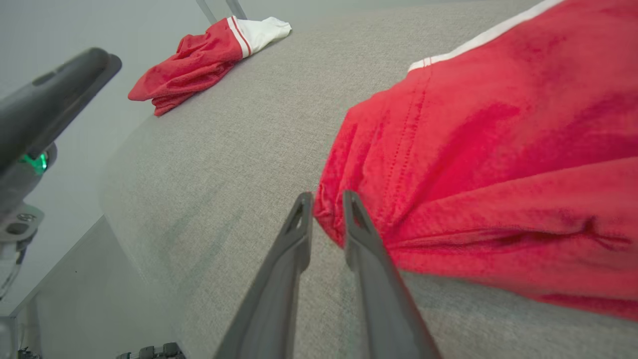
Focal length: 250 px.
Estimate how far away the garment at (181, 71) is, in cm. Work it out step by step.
Physical size ≈ 24.8 cm
Endpoints: (139, 100), (257, 21)
Apparent size = √((257 - 139)² + (100 - 21)²) = 142 px
Distance from the camera = focal length · physical size / apparent size = 250 · 24.8 / 142 = 43.7 cm
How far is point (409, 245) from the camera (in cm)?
10.1
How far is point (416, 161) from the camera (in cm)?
10.6
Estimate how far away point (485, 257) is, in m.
0.091
